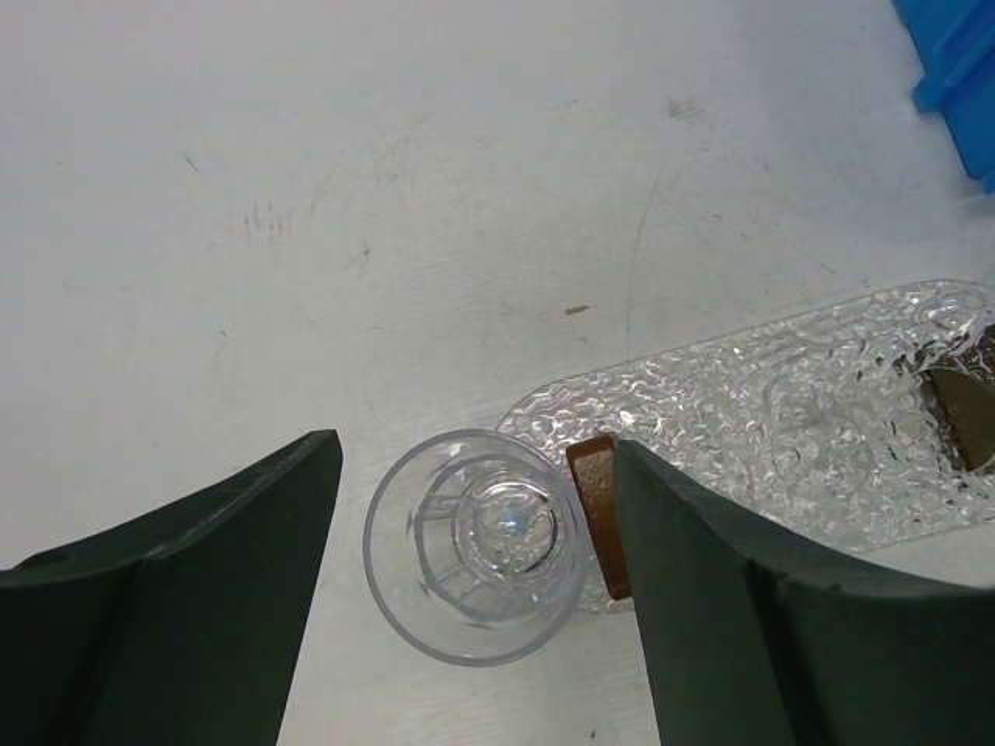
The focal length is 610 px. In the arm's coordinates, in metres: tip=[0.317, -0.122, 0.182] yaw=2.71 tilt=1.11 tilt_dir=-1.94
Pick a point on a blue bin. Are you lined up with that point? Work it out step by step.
Blue bin: pixel (952, 31)
Going straight down, the gripper lands at: (528, 485)
Error right in the picture ≈ 0.205 m
Error up in the picture ≈ 0.209 m
Picture right, in the arm's axes = (cos(yaw), sin(yaw)) = (cos(2.71), sin(2.71)) = (-0.908, 0.418)
Picture up, in the arm's axes = (-sin(yaw), cos(yaw)) = (-0.418, -0.908)
Move = error right × picture right + error up × picture up = 0.205 × (-0.908, 0.418) + 0.209 × (-0.418, -0.908) = (-0.274, -0.104) m
New position = tip + move = (0.317, -0.122) + (-0.274, -0.104) = (0.043, -0.226) m
Length of the move = √((-0.274)² + (-0.104)²) = 0.293 m
Lined up (within 0.02 m)? 0.293 ≥ 0.02, so no
